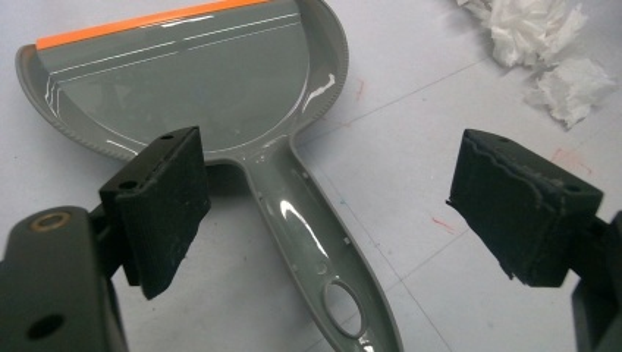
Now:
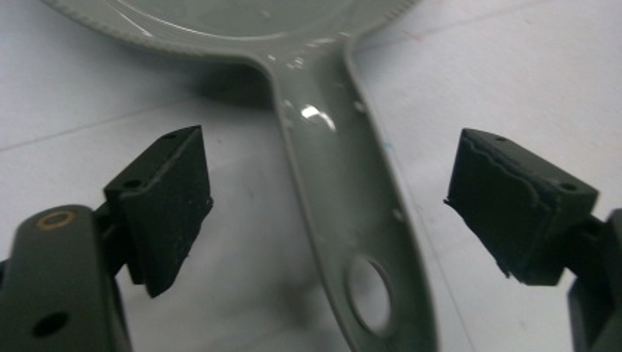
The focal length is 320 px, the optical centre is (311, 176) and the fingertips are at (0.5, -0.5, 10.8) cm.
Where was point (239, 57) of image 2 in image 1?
[222, 160]
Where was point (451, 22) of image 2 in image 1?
[369, 110]
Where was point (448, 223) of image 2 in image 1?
[405, 253]
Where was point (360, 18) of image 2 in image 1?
[295, 123]
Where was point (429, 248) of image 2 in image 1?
[394, 275]
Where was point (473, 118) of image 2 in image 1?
[401, 171]
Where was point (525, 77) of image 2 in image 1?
[433, 135]
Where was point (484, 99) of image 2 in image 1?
[407, 155]
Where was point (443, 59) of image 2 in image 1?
[369, 135]
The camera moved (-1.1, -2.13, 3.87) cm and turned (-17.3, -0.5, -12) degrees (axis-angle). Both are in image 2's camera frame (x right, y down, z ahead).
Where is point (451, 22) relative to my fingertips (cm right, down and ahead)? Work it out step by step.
Same point in image 1: (369, 110)
Lens distortion: small
Corrected for the turn = (369, 110) rotated by (17.3, 0.5, 12) degrees = (403, 16)
Parallax in x = 403 − 451 = -48 px
Pixels from centre = 403 − 311 = 92 px
Depth = (focal length × move right − pixels from centre × move ahead) / parallax = (320 × (-1.1) − 92 × 3.87) / (-48) = (-352 − 356.04) / (-48) = -708.04 / (-48) = 14.8 cm
Right of the camera = (x − centre x) × depth / focal length = (451 − 311) × 14.8 / 320 = 6.5 cm
Down from the camera = (y − centre y) × depth / focal length = (22 − 176) × 14.8 / 320 = -7.1 cm
Offset = (right, down, depth) − fingertips = (6.5, -7.1, 14.8) − (0.5, -0.5, 10.8) = (6.0, -6.6, 4.0) cm
Between the fingers? no
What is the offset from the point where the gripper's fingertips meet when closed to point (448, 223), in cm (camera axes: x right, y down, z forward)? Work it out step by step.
Same point in image 1: (405, 253)
Lens distortion: small
Corrected for the turn = (405, 253) rotated by (17.3, 0.5, 12) degrees = (397, 173)
Parallax in x = 397 − 448 = -51 px
Pixels from centre = 397 − 311 = 86 px
Depth = (focal length × move right − pixels from centre × move ahead) / parallax = (320 × (-1.1) − 86 × 3.87) / (-51) = (-352 − 332.82) / (-51) = -684.82 / (-51) = 13.4 cm
Right of the camera = (x − centre x) × depth / focal length = (448 − 311) × 13.4 / 320 = 5.7 cm
Down from the camera = (y − centre y) × depth / focal length = (223 − 176) × 13.4 / 320 = 2.0 cm
Offset = (right, down, depth) − fingertips = (5.7, 2.0, 13.4) − (0.5, -0.5, 10.8) = (5.2, 2.5, 2.6) cm
Between the fingers? no
